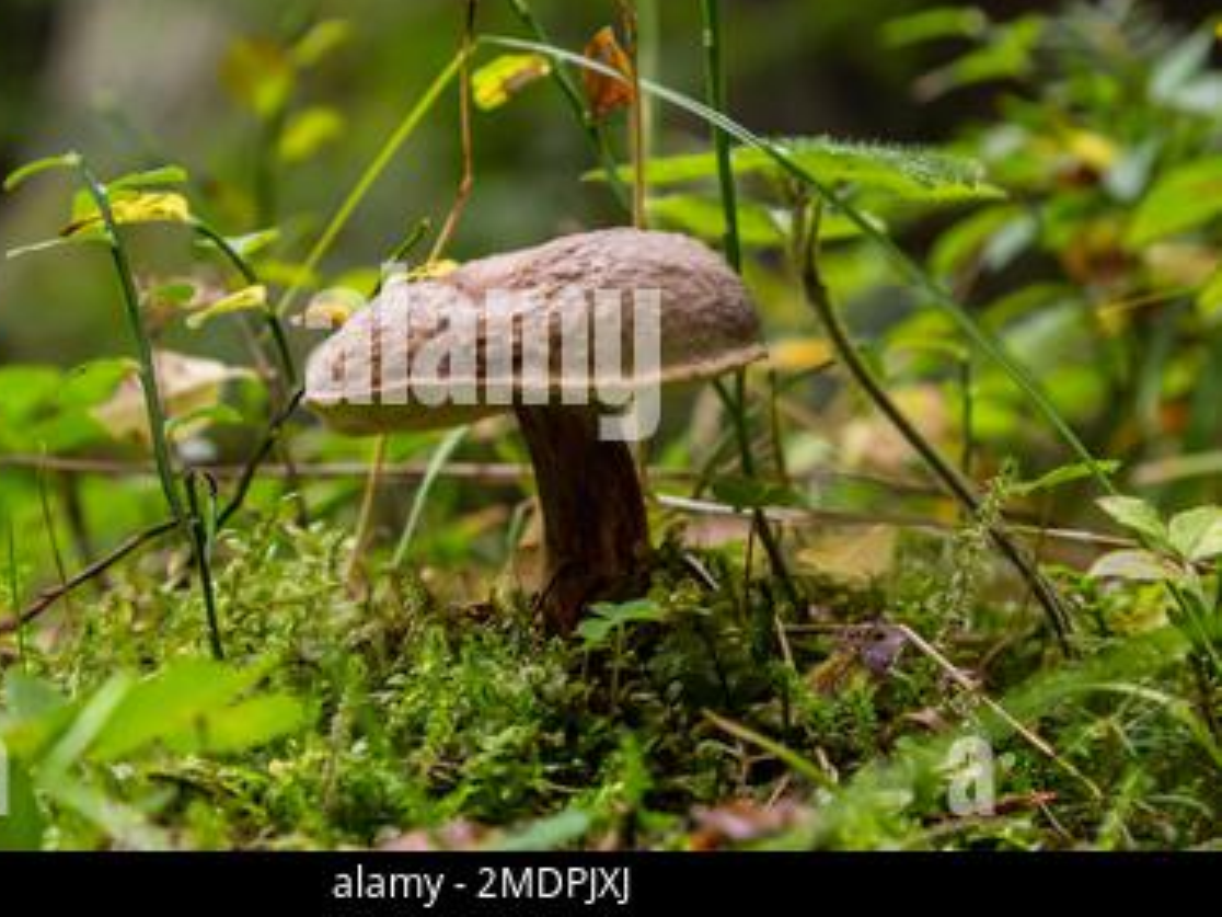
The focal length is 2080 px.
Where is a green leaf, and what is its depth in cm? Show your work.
Position in the image: (172, 705)
Edges: (93, 747), (267, 662)
Apparent span = √((267 - 93)² + (747 - 662)²) = 194 px
Physical span ≈ 3.0 cm
Depth = focal length · physical span / apparent span = 2080 · 3.0 / 194 = 32.2 cm
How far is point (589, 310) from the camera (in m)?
0.374
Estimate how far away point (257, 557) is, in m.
0.438
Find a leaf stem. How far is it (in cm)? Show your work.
Position in the image: (146, 373)
Edges: (80, 156), (218, 655)
Apparent span = √((218 - 80)² + (655 - 156)²) = 518 px
Physical span ≈ 9.7 cm
Depth = focal length · physical span / apparent span = 2080 · 9.7 / 518 = 38.9 cm
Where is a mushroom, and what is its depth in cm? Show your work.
Position in the image: (550, 376)
Edges: (307, 376), (760, 356)
Apparent span = √((760 - 307)² + (376 - 356)²) = 453 px
Physical span ≈ 8.4 cm
Depth = focal length · physical span / apparent span = 2080 · 8.4 / 453 = 38.6 cm
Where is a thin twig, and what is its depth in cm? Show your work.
Position in the image: (914, 432)
Edges: (799, 261), (1069, 652)
Apparent span = √((1069 - 799)² + (652 - 261)²) = 475 px
Physical span ≈ 10.6 cm
Depth = focal length · physical span / apparent span = 2080 · 10.6 / 475 = 46.4 cm
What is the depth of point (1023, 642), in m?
0.435
